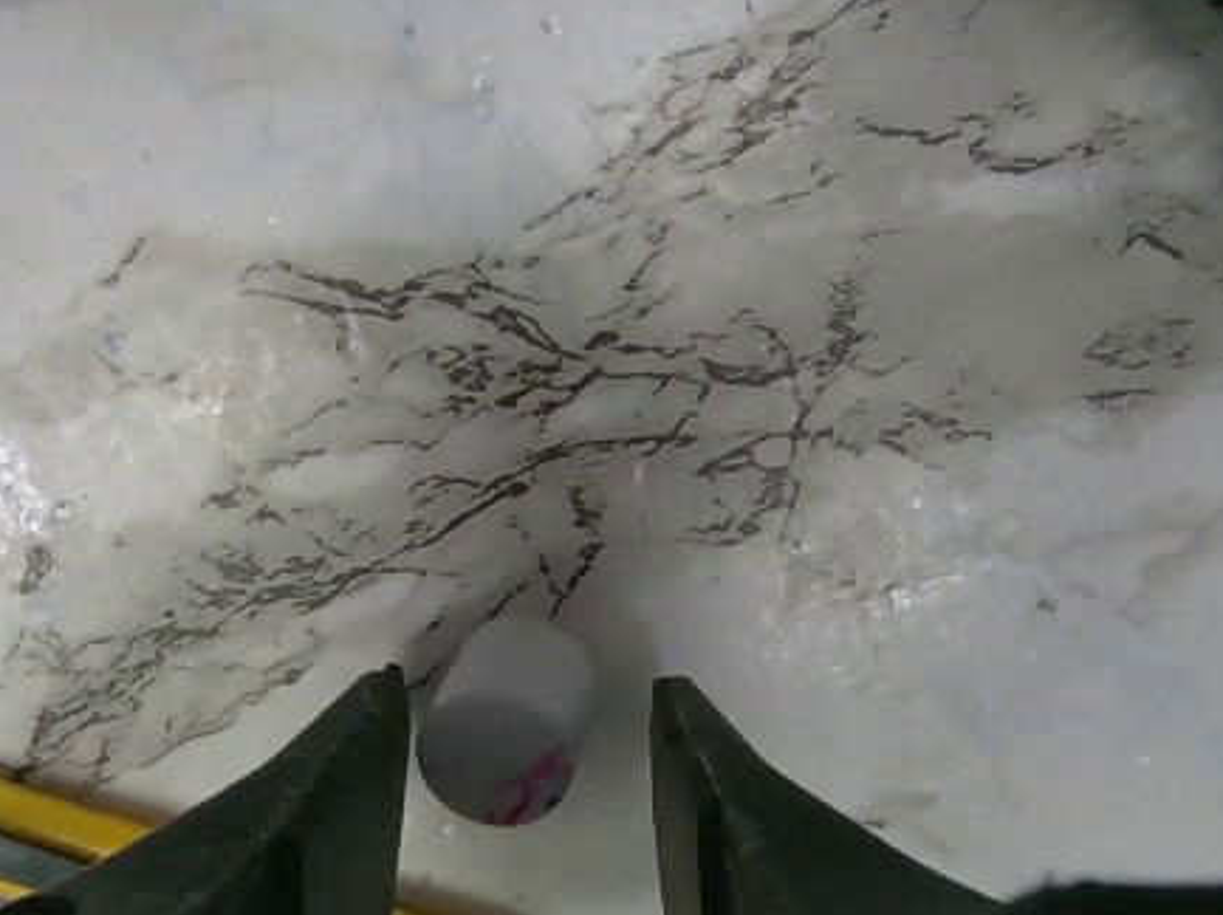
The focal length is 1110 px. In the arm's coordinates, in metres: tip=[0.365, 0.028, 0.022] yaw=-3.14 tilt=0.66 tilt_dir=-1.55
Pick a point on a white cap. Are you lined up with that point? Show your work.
White cap: pixel (501, 727)
Spot straight below the gripper: (527, 706)
Offset right in the picture ≈ -0.002 m
Offset up in the picture ≈ 0.002 m
Picture right, in the arm's axes = (cos(yaw), sin(yaw)) = (cos(-3.14), sin(-3.14)) = (-1.000, -0.002)
Picture up, in the arm's axes = (-sin(yaw), cos(yaw)) = (0.002, -1.000)
Move = offset right × picture right + offset up × picture up = -0.002 × (-1.000, -0.002) + 0.002 × (0.002, -1.000) = (0.002, -0.002) m
Target = tip + move = (0.365, 0.028) + (0.002, -0.002) = (0.367, 0.026) m
Length of the move = √(0.002² + (-0.002)²) = 0.003 m
Lined up (within 0.02 m)? 0.003 < 0.02, so yes
